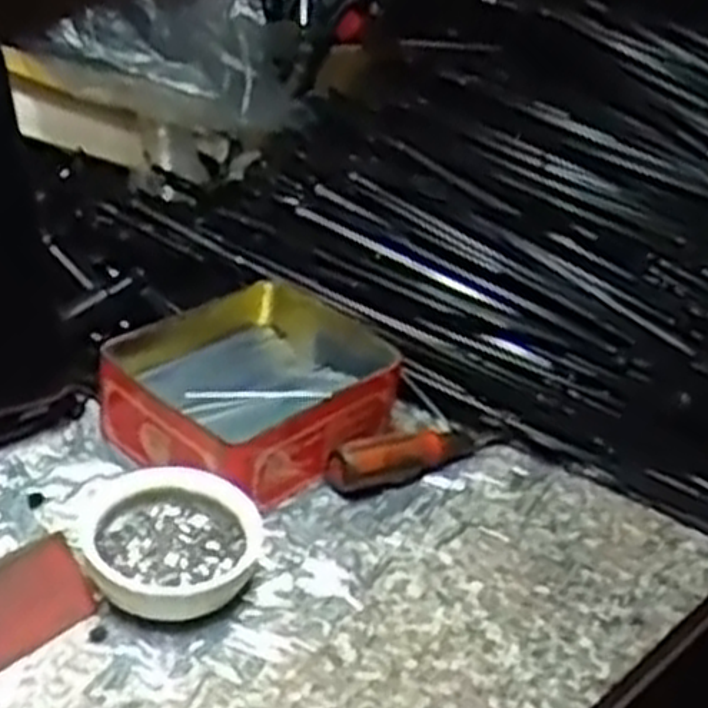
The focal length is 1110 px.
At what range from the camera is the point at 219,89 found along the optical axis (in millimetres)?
769

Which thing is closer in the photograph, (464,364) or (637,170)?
(464,364)

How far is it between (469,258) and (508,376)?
7.5 cm

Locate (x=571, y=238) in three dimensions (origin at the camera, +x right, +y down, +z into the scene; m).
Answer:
(0.122, -0.065, 0.637)

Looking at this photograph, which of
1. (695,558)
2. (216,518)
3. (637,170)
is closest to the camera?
(216,518)

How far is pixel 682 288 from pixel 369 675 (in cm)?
29.5

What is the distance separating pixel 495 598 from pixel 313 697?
0.101 meters

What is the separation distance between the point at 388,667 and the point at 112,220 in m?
0.302

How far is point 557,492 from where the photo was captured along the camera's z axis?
0.553 metres

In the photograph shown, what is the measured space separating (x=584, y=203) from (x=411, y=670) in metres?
0.317

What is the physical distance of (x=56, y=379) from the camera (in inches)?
20.92

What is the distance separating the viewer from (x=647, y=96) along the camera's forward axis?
2.197 ft

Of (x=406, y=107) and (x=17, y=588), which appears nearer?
(x=17, y=588)

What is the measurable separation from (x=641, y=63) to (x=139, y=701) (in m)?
0.475

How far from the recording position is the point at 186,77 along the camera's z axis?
0.762 metres

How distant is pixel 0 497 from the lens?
494mm

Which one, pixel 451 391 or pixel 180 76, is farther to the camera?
pixel 180 76

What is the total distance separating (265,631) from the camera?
0.449m

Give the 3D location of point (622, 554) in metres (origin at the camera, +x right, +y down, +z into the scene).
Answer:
(0.125, 0.093, 0.521)

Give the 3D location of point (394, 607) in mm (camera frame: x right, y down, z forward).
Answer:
(17, 108, 470)

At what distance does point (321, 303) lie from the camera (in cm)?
58.9

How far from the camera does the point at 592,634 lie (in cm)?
47.2

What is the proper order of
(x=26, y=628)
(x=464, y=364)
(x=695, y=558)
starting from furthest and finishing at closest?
(x=464, y=364) > (x=695, y=558) > (x=26, y=628)
